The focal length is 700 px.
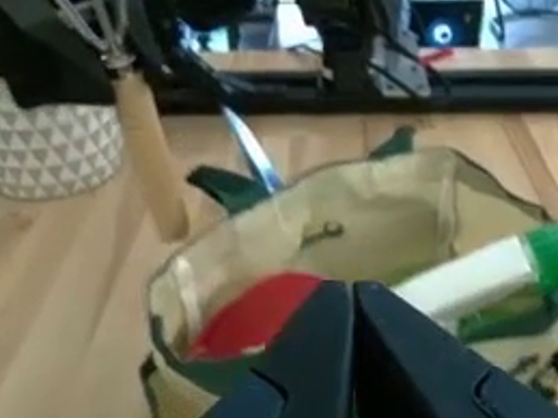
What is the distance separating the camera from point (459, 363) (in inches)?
2.99

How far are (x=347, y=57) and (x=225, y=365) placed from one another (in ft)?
1.642

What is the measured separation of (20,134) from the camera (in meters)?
0.577

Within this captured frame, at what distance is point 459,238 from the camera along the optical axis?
337mm

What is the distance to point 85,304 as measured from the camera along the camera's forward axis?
49.4 centimetres

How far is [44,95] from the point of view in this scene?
0.997 feet

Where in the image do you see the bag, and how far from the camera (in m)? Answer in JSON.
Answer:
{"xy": [395, 220], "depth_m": 0.349}

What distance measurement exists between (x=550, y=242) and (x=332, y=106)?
20.34 inches

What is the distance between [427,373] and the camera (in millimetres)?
73

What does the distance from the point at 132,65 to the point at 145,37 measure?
15mm

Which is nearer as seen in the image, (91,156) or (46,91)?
(46,91)

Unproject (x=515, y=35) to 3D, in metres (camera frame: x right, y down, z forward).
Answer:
(1.069, -0.782, 3.109)

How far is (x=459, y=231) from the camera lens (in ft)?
1.110

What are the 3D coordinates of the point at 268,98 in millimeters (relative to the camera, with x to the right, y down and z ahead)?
(-11, -116, 728)

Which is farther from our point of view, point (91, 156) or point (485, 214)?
point (91, 156)

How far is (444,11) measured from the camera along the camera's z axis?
2238 mm
